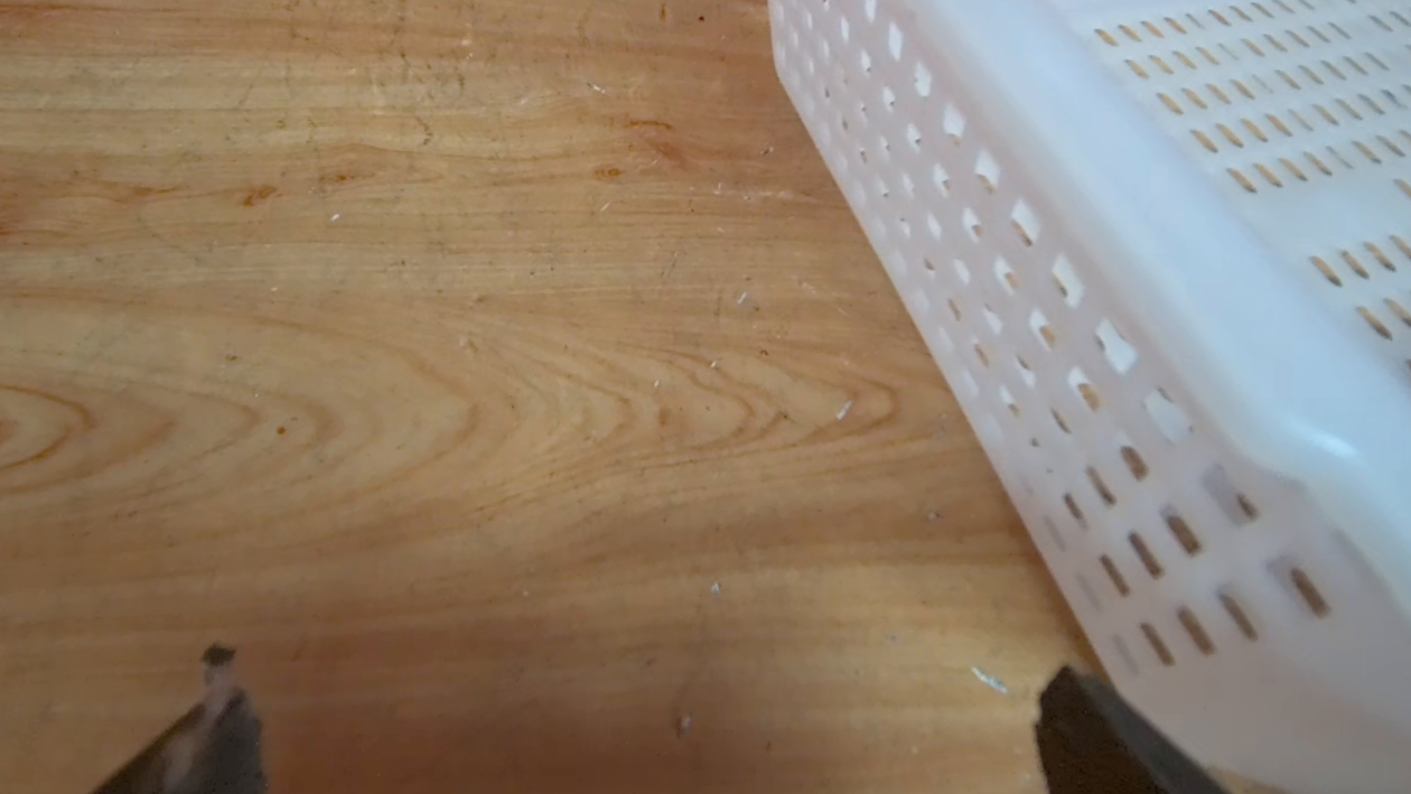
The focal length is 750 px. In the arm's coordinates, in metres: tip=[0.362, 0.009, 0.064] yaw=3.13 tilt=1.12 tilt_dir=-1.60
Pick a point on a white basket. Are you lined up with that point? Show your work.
White basket: at (1318, 361)
Spot straight below the gripper: (612, 776)
Offset right in the image ≈ 0.064 m
Offset up in the image ≈ 0.021 m
Image right, in the arm's axes = (cos(yaw), sin(yaw)) = (cos(3.13), sin(3.13)) = (-1.000, 0.012)
Image up, in the arm's axes = (-sin(yaw), cos(yaw)) = (-0.012, -1.000)
Move = offset right × image right + offset up × image up = 0.064 × (-1.000, 0.012) + 0.021 × (-0.012, -1.000) = (-0.064, -0.020) m
Goal = tip + move = (0.362, 0.009) + (-0.064, -0.020) = (0.298, -0.011) m
Distance to move = √((-0.064)² + (-0.020)²) = 0.067 m
Lined up (within 0.02 m)? 0.067 ≥ 0.02, so no
